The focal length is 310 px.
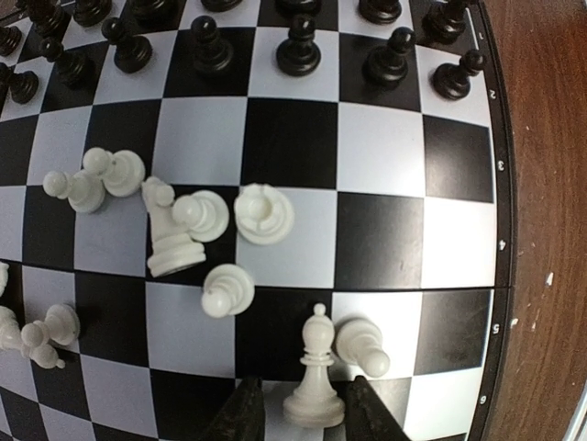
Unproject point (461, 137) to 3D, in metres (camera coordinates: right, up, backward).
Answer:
(0.061, 0.035, -0.104)

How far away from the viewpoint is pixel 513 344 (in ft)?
0.390

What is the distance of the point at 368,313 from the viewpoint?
0.099 metres

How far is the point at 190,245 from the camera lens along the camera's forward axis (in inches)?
3.24

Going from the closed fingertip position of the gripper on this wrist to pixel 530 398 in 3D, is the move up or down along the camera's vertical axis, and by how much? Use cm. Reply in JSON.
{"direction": "down", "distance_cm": 3.9}

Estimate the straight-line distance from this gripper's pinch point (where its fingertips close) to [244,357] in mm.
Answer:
23

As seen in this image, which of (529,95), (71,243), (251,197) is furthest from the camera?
(529,95)

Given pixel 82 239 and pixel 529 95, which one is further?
pixel 529 95

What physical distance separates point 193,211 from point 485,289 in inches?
4.13

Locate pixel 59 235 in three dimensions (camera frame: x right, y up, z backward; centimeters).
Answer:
(-9.2, -0.2, -9.3)

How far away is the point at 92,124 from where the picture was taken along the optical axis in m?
0.095

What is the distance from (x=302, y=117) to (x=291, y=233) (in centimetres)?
3.9

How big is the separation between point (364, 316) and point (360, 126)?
2.53 inches

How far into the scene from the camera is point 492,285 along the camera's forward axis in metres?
0.102

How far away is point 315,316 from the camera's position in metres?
0.094

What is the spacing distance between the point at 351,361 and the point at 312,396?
0.017 m

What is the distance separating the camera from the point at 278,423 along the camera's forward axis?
95 mm

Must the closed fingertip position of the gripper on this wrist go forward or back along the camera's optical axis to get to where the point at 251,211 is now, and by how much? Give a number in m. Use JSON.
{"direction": "back", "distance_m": 0.022}

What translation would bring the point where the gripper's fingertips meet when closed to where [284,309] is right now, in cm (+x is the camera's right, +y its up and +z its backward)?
(-0.7, 2.7, -0.4)

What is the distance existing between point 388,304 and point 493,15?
0.174 metres

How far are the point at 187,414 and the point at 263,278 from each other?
5.9 centimetres

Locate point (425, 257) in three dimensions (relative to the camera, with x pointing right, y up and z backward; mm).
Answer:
(42, -10, -101)

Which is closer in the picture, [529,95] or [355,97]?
[355,97]

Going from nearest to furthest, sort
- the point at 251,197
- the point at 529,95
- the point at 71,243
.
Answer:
the point at 251,197 < the point at 71,243 < the point at 529,95

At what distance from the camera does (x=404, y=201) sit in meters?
0.101

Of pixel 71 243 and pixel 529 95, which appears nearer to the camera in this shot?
pixel 71 243

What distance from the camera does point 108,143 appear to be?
0.312 feet
